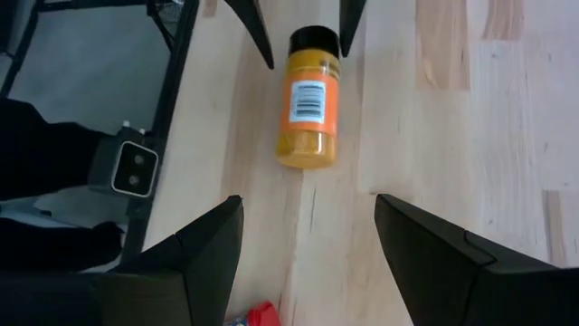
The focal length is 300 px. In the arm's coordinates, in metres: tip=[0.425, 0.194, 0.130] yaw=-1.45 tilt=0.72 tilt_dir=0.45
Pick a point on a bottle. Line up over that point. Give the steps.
Bottle: at (306, 149)
Spot straight below the gripper: (348, 235)
Gap right in the picture ≈ -0.022 m
Gap up in the picture ≈ 0.057 m
Picture right, in the arm's axes = (cos(yaw), sin(yaw)) = (cos(-1.45), sin(-1.45)) = (0.121, -0.993)
Picture up, in the arm's axes = (-sin(yaw), cos(yaw)) = (0.993, 0.121)
Move = gap right · picture right + gap up · picture up = -0.022 · (0.121, -0.993) + 0.057 · (0.993, 0.121) = (0.054, 0.029) m
Target = tip + move = (0.425, 0.194) + (0.054, 0.029) = (0.479, 0.223) m
Distance to move = √(0.054² + 0.029²) = 0.061 m
Lined up already (within 0.02 m)? 0.061 ≥ 0.02, so no
